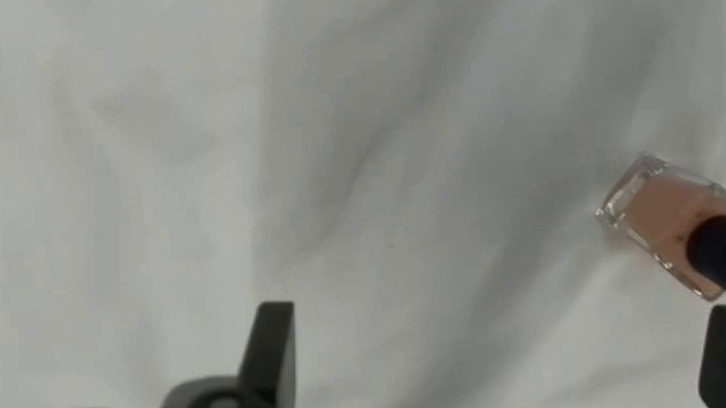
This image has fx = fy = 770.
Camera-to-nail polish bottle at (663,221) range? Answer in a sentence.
From the lens, the nail polish bottle at (663,221) is about 22.7 cm away.
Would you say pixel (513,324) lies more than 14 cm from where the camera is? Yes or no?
Yes.
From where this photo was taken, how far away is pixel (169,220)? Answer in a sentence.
Measured from the camera, pixel (169,220) is 24.3 cm away.
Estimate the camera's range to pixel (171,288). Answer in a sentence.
As far as I can tell, pixel (171,288) is 24.9 cm from the camera.
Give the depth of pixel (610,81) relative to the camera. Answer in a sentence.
In this image, the depth of pixel (610,81) is roughly 24.3 cm.
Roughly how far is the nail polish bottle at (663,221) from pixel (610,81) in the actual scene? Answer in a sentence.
The 3D distance between the nail polish bottle at (663,221) and pixel (610,81) comes to 4.8 cm.
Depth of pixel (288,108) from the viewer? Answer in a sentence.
The scene depth at pixel (288,108) is 23.6 cm.
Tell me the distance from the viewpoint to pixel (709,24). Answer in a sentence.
The range from the camera to pixel (709,24) is 24.1 cm.
